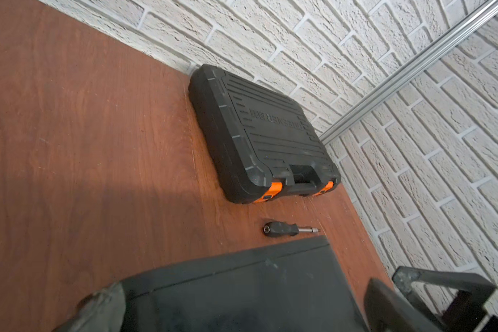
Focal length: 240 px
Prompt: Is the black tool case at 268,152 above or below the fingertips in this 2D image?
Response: above

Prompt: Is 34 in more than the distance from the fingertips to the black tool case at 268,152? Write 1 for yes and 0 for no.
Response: 1

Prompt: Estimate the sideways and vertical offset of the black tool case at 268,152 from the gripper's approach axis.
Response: 1.5 in right, 4.6 in down

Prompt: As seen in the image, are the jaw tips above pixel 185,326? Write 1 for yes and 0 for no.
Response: 1

